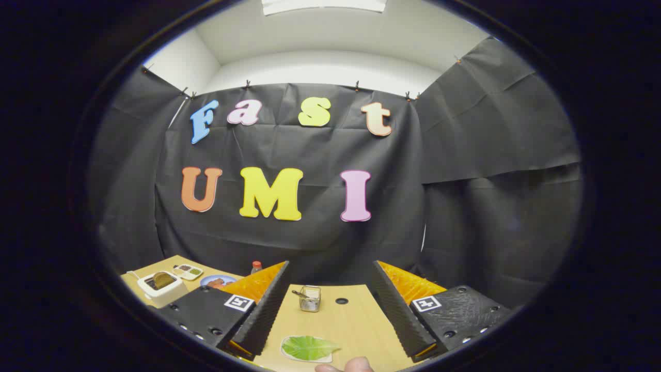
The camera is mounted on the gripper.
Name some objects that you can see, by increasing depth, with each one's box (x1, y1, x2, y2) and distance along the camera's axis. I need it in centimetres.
small metal basket: [299, 285, 321, 312]; 47.0 cm
yellow foam letter: [239, 167, 303, 221]; 86.2 cm
pink foam letter: [227, 100, 262, 126]; 86.5 cm
pink foam letter: [340, 170, 371, 222]; 87.1 cm
yellow foam letter: [298, 97, 331, 127]; 92.0 cm

